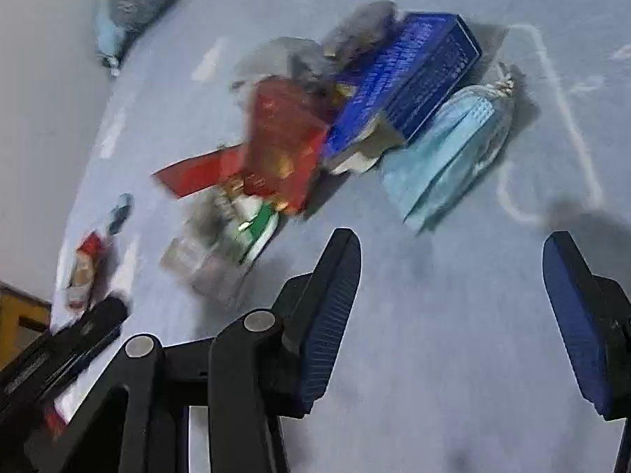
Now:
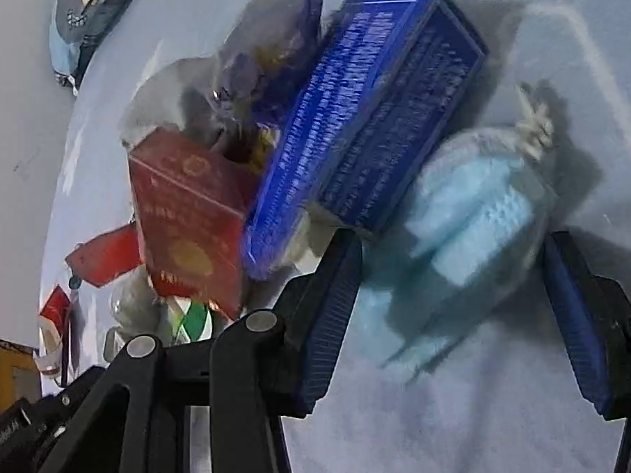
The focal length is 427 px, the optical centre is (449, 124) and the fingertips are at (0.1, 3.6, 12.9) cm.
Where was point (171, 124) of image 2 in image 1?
[281, 74]
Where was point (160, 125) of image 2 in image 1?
[274, 74]
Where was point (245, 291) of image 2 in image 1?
[312, 185]
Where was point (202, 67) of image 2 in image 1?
[301, 43]
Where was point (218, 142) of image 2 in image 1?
[311, 88]
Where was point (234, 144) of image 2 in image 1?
[321, 91]
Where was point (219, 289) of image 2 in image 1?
[292, 188]
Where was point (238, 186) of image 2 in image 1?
[324, 112]
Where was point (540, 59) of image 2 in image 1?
[512, 53]
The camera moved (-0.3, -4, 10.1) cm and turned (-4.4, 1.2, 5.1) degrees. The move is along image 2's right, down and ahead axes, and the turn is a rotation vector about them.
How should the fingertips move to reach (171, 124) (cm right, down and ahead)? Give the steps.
Same point in image 1: (281, 74)
Lens distortion: too large to triangulate
Estimated depth ≈ 15.1 cm
Right of the camera ≈ -11.6 cm
Down from the camera ≈ 0.0 cm
From the fingertips = (right, down, depth) - fingertips = (-11.6, 0.0, 15.1) - (0.1, 3.6, 12.9) = (-11.7, -3.6, 2.2) cm
Between the fingers? no
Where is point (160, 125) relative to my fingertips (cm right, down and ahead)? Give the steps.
Same point in image 1: (274, 74)
Lens distortion: too large to triangulate
Estimated depth ≈ 15.0 cm
Right of the camera ≈ -12.2 cm
Down from the camera ≈ 0.1 cm
From the fingertips = (right, down, depth) - fingertips = (-12.2, 0.1, 15.0) - (0.1, 3.6, 12.9) = (-12.3, -3.5, 2.1) cm
Between the fingers? no
